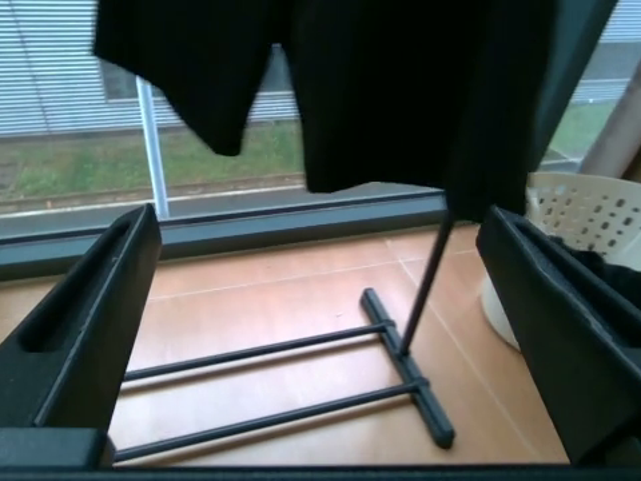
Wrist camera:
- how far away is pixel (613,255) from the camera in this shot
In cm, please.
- I'd say 118.7cm.
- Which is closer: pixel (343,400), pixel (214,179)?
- Closer: pixel (343,400)
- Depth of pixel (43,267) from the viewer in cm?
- Its depth is about 109.2cm.
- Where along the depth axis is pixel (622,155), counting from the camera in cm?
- It's about 123.3cm away.
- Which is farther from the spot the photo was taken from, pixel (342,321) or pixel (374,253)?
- Pixel (374,253).
